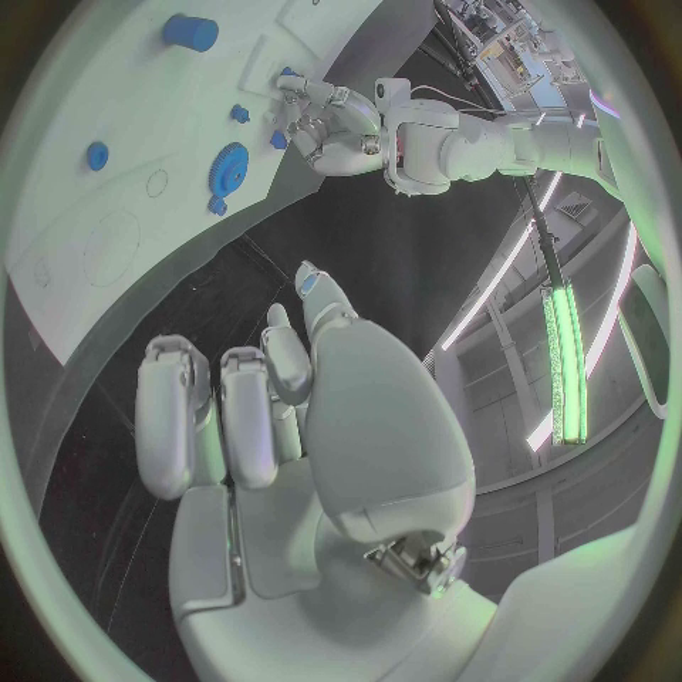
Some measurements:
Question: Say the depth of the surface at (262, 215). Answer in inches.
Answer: 15.4 inches

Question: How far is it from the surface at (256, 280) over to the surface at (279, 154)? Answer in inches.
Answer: 25.2 inches

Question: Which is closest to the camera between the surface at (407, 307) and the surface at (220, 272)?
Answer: The surface at (220, 272)

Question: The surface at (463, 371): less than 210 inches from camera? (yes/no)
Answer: Yes

